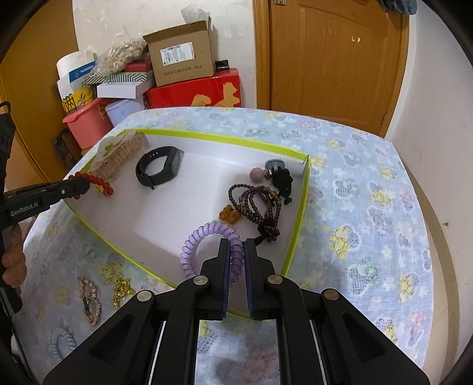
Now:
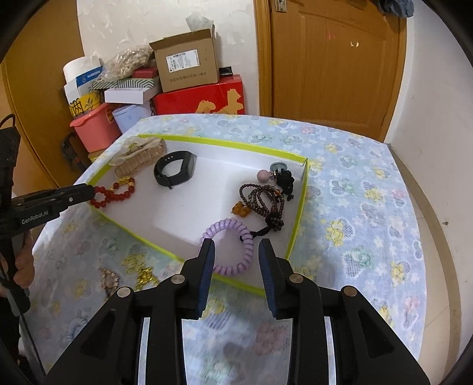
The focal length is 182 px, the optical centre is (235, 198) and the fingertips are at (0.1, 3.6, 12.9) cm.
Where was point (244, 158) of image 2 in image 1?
[236, 155]
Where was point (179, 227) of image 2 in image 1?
[160, 234]
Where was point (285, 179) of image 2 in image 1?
[282, 178]
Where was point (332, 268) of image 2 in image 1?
[335, 284]
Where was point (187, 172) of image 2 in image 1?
[171, 170]
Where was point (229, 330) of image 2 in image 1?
[214, 354]
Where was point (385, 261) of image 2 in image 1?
[394, 274]
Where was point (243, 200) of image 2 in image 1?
[232, 203]
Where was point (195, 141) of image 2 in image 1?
[183, 136]
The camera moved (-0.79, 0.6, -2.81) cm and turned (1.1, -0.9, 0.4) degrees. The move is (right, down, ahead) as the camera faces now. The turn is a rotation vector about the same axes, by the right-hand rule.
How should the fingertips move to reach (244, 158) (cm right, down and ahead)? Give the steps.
Match in image 1: (236, 155)
Lens distortion: small
With the camera's turn undone = (236, 155) rotated by (-1.1, 0.9, -0.4) degrees = (239, 159)
Disparity in x = 239 - 244 = -5 px, too small to triangulate
Depth ≈ 23.0 cm
Right of the camera = (x - centre x) × depth / focal length = (244 - 235) × 23.0 / 182 = 1.1 cm
Down from the camera = (y - centre y) × depth / focal length = (158 - 198) × 23.0 / 182 = -5.1 cm
From the fingertips = (right, down, depth) - fingertips = (1.1, -5.1, 23.0) - (0.1, 3.6, 12.9) = (1.0, -8.7, 10.1) cm
Between the fingers? no
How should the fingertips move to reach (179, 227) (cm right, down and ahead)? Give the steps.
Match in image 1: (160, 234)
Lens distortion: too large to triangulate
Depth ≈ 18.4 cm
Right of the camera ≈ -5.9 cm
Down from the camera ≈ 3.1 cm
From the fingertips = (right, down, depth) - fingertips = (-5.9, 3.1, 18.4) - (0.1, 3.6, 12.9) = (-6.0, -0.5, 5.5) cm
Between the fingers? no
